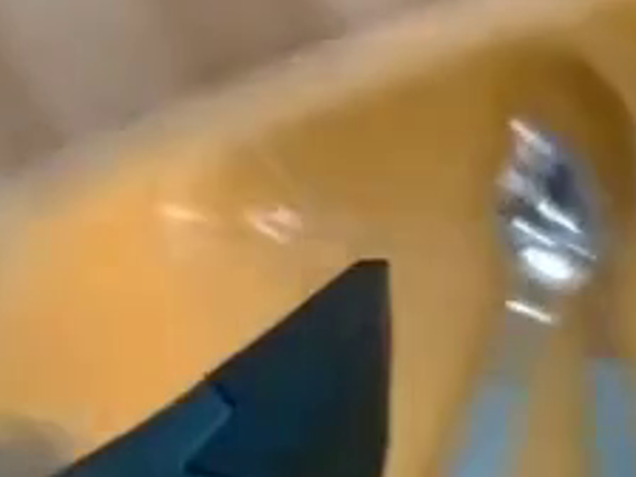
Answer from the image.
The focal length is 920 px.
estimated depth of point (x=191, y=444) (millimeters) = 67
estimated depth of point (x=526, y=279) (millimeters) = 207
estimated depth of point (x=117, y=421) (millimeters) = 213
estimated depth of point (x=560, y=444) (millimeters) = 223
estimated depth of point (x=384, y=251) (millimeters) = 204
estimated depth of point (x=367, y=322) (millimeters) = 89
